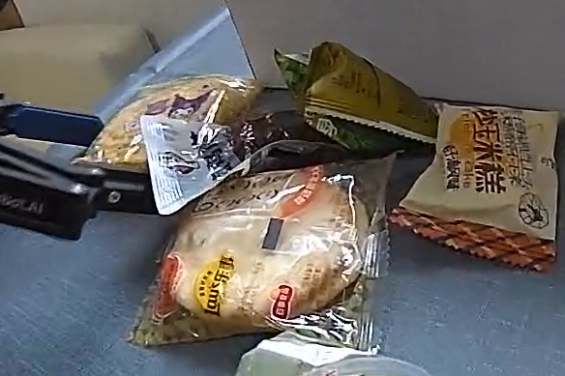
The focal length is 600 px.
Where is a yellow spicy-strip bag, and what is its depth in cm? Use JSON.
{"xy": [487, 198], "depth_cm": 20.6}
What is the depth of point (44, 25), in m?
1.000
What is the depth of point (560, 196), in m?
0.216
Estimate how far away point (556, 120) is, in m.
0.224
